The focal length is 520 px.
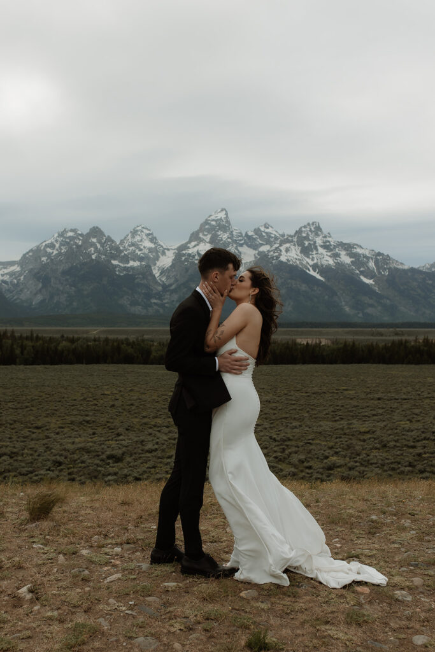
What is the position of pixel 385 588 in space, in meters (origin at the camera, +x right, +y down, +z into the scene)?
(1.51, 2.37, 4.71)

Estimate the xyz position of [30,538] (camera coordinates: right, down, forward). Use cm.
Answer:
(-213, 243, 598)

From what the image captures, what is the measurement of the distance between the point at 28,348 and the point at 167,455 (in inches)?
2110

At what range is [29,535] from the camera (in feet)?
20.0

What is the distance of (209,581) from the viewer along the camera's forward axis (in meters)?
4.77

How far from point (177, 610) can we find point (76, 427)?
17.5 m

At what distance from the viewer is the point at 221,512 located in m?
7.50

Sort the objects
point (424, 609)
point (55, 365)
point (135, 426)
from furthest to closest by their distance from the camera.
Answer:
point (55, 365) > point (135, 426) > point (424, 609)

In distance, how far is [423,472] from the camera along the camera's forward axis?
45.0 ft

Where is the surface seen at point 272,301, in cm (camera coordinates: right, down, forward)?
(54, -24, 519)

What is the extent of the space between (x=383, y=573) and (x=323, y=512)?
2.50m

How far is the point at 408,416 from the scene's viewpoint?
22.5 m

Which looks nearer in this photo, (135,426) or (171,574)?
(171,574)

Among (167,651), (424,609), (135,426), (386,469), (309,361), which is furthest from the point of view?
(309,361)

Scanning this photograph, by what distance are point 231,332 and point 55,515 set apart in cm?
395

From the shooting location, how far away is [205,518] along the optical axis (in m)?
7.16

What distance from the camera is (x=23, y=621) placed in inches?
156

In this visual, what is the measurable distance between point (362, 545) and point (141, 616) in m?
3.03

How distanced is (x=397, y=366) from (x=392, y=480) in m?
50.9

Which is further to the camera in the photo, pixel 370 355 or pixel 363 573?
pixel 370 355

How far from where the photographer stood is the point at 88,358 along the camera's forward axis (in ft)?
216

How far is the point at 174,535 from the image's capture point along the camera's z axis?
5.21m

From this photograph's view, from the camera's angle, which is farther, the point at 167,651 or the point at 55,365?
the point at 55,365
